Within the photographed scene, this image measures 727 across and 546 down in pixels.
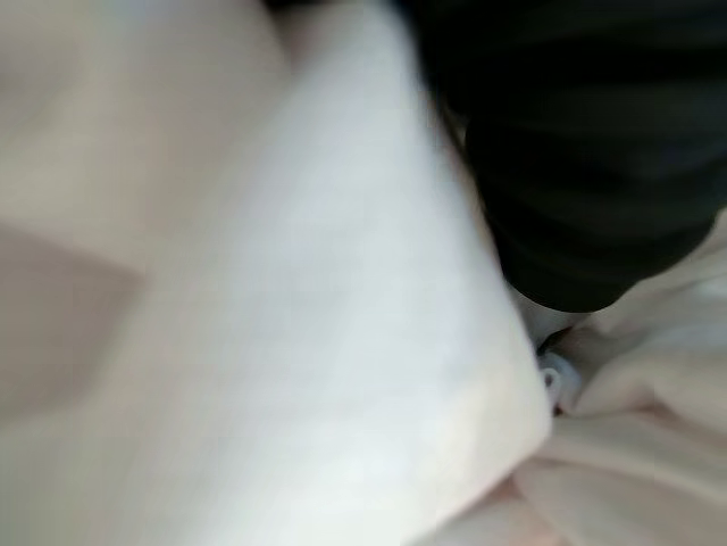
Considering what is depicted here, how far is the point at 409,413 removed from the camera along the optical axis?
0.09 m

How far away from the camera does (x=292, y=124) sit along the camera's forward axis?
0.10 metres

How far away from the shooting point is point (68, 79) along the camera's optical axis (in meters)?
0.10

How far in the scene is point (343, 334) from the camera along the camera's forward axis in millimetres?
105

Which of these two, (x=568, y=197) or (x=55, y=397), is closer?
(x=568, y=197)

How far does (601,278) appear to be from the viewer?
87mm

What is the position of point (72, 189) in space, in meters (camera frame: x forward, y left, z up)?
(0.103, 0.088, 0.030)

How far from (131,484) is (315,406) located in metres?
0.05

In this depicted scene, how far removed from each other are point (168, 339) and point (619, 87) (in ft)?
0.40

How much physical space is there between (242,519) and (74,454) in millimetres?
51

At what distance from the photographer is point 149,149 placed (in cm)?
10.6

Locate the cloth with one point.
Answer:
(340, 341)

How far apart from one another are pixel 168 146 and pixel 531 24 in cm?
9.9

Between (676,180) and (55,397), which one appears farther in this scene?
(55,397)

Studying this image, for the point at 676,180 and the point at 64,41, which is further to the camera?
the point at 64,41

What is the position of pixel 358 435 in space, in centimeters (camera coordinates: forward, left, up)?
(9.6, 0.4, -3.8)

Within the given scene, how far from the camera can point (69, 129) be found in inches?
4.00

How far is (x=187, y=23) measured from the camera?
4.04 inches
